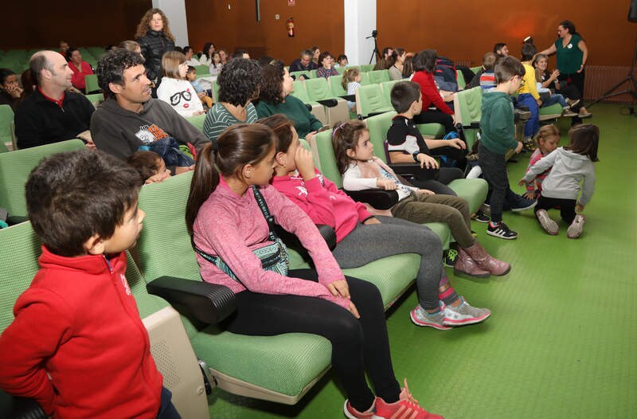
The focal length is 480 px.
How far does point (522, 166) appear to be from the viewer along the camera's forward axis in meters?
5.21

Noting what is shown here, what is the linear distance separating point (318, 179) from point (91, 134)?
1.19 metres

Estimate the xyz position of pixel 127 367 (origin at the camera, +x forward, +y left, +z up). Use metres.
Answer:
(1.16, 0.46, -0.38)

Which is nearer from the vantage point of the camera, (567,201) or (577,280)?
(577,280)

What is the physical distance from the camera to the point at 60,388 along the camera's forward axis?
1120mm

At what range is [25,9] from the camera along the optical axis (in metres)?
11.5

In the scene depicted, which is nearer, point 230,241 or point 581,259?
point 230,241

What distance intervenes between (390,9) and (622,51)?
5.05 meters

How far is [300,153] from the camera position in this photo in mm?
2127

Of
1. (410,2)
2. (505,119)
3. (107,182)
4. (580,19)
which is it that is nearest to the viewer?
(107,182)

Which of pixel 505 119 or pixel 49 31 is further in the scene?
pixel 49 31

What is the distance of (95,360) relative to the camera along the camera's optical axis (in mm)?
1113

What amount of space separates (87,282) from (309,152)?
4.03ft

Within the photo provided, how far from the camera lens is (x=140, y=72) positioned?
238 centimetres

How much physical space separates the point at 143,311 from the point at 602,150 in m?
5.94

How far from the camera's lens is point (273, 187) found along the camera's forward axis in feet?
6.79

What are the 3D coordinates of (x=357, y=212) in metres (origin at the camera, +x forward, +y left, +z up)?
(2.37, -0.19, -0.01)

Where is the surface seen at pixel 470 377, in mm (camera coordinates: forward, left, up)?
(2039, -646, -714)

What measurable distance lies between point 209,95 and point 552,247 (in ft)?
16.1

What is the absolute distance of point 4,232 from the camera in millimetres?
1354

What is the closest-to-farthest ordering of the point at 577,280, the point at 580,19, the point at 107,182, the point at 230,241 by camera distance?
the point at 107,182, the point at 230,241, the point at 577,280, the point at 580,19

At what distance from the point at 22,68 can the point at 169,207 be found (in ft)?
34.6

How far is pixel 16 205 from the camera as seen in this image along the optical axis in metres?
2.37
